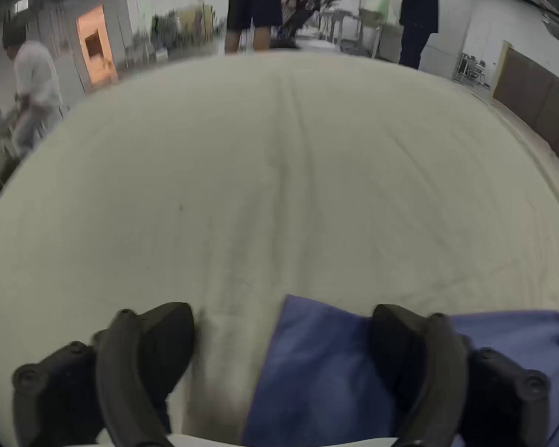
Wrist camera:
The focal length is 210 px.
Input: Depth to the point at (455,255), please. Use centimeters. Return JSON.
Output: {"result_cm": 10.7}
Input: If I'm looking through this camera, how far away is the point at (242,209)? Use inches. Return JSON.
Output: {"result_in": 5.3}
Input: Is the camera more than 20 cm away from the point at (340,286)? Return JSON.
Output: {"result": false}
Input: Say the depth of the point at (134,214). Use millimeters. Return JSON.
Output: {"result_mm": 134}
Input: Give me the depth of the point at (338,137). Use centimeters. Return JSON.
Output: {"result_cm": 18.2}
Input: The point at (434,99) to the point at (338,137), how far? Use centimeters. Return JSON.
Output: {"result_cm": 31.5}
